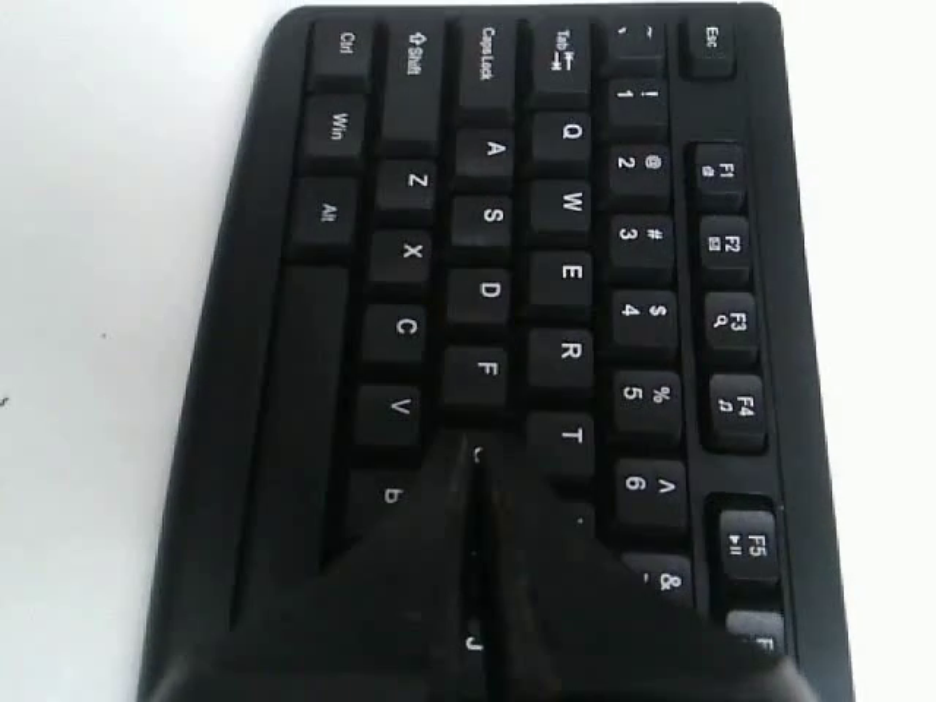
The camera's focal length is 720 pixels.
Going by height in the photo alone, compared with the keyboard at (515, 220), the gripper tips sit lower.
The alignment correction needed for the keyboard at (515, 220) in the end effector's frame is 1.1 centimetres right and 3.5 centimetres up.
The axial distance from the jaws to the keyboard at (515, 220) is 7.2 centimetres.
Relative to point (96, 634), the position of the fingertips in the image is higher.
